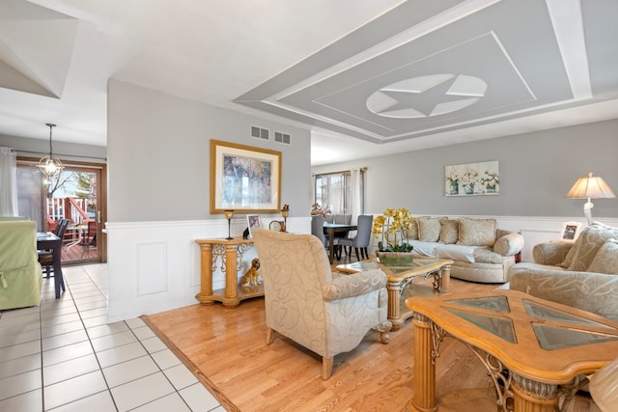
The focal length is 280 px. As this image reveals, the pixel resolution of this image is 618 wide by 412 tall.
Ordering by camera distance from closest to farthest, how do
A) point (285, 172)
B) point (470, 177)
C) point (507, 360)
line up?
point (507, 360), point (285, 172), point (470, 177)

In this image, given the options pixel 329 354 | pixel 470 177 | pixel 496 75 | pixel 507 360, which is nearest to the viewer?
pixel 507 360

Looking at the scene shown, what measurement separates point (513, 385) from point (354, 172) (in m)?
6.38

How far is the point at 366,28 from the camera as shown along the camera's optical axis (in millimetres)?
1989

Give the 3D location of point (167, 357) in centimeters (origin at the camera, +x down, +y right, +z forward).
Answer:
(117, -109, 216)

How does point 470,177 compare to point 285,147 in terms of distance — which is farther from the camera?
point 470,177

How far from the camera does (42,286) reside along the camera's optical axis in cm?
386

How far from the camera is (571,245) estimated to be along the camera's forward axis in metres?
3.08

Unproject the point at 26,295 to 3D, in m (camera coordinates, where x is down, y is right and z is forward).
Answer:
(1.03, -3.24, 3.21)

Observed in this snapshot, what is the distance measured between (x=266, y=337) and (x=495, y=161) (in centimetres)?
489

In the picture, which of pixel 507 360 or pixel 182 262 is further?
pixel 182 262

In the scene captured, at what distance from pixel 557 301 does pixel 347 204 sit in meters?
5.71

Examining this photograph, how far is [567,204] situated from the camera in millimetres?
4324

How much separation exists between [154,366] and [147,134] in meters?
2.27

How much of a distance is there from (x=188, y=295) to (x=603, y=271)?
12.6ft

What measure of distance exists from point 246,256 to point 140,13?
9.29ft

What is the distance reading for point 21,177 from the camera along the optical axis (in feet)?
16.8

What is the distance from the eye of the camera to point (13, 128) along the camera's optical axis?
177 inches

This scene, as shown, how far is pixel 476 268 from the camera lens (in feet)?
14.0

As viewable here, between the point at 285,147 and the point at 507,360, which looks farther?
the point at 285,147

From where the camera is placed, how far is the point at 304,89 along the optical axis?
10.0 ft

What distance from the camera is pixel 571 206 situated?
4293 millimetres

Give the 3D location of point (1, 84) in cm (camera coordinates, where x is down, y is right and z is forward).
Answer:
(-122, -308, 280)
